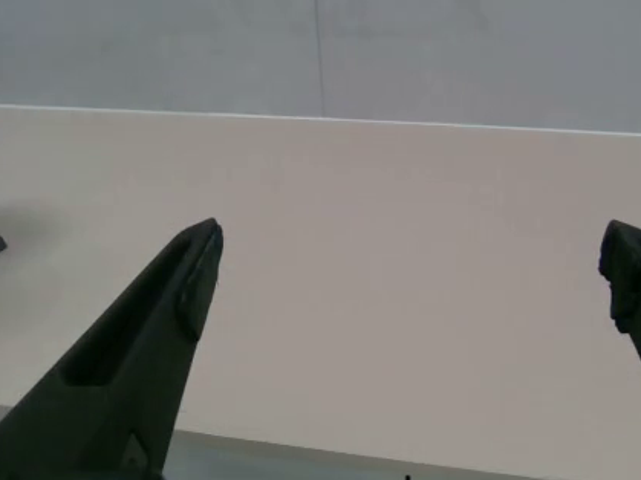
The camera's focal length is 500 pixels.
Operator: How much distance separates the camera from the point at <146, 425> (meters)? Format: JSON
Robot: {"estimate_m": 0.083}
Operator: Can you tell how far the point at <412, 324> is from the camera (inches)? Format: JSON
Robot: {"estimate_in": 15.9}
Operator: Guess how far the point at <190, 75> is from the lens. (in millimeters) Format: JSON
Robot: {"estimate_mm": 857}
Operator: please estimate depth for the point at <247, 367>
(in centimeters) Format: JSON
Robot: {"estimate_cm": 38.8}
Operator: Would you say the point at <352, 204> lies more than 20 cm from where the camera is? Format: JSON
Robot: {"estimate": true}
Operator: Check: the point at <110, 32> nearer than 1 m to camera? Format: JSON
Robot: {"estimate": true}
